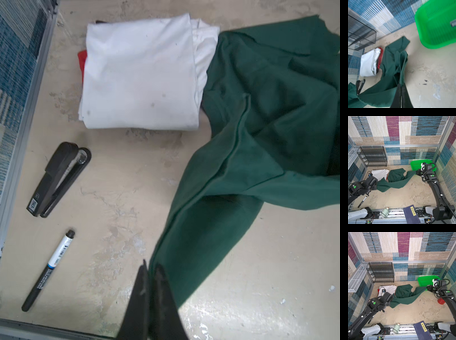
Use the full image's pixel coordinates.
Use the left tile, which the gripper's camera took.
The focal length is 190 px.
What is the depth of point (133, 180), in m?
0.381
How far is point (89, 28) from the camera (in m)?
0.385
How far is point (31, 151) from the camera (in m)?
0.419
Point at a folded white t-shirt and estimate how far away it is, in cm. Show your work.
Pixel: (142, 74)
Edge pixels: (83, 70), (206, 72)
Span in pixels = √((206 − 83)² + (72 − 70)²) = 123 px
Real span ≈ 23.2 cm
Distance from the camera = focal length × real span ÷ span in pixels = 190 × 23.2 ÷ 123 = 35.8 cm
